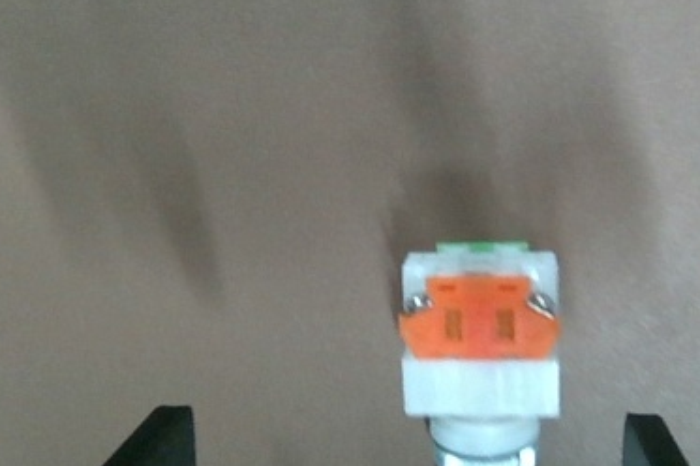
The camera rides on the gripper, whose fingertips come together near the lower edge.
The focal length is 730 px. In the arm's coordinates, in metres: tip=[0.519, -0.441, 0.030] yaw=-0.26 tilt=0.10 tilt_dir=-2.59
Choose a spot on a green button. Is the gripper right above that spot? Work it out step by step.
Green button: pixel (483, 354)
Where the gripper would land: (417, 429)
Error right in the image ≈ 0.016 m
Error up in the image ≈ 0.022 m
Image right, in the arm's axes = (cos(yaw), sin(yaw)) = (cos(-0.26), sin(-0.26)) = (0.966, -0.257)
Image up, in the arm's axes = (-sin(yaw), cos(yaw)) = (0.257, 0.966)
Move = error right · image right + error up · image up = 0.016 · (0.966, -0.257) + 0.022 · (0.257, 0.966) = (0.021, 0.017) m
Goal = tip + move = (0.519, -0.441) + (0.021, 0.017) = (0.540, -0.424) m
Length of the move = √(0.021² + 0.017²) = 0.027 m
Lined up (within 0.02 m)? 0.027 ≥ 0.02, so no
